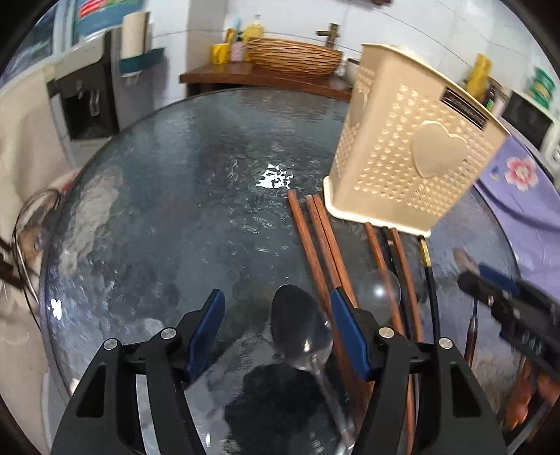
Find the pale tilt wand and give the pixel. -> no pale tilt wand visible
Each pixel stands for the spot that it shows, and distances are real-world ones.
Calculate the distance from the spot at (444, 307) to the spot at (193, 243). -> 0.237 m
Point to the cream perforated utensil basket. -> (410, 158)
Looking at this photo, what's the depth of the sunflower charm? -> not in frame
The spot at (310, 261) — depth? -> 0.159 m
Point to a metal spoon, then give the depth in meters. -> (301, 326), 0.115 m
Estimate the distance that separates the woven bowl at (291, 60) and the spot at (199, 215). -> 0.687 m
